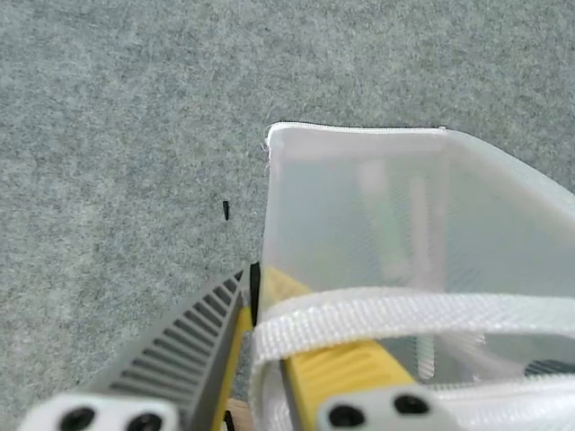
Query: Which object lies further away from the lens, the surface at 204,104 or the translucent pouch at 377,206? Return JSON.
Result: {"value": "surface at 204,104"}
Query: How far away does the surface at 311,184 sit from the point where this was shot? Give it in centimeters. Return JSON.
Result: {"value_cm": 21}
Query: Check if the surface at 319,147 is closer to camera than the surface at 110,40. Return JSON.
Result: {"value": true}
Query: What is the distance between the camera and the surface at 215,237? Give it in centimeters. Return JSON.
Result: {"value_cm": 26}
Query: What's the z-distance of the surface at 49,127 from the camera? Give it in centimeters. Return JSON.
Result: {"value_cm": 25}
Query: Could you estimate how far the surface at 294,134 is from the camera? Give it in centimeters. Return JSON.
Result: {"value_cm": 25}
